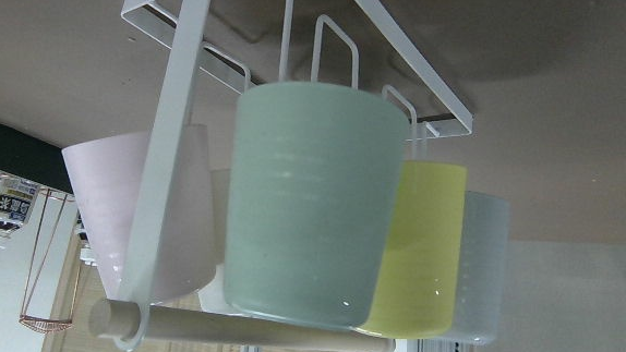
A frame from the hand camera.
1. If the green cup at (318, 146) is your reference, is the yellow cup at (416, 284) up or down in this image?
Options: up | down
down
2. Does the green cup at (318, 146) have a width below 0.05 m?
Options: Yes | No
No
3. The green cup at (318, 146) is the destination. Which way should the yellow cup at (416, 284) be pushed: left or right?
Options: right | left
left
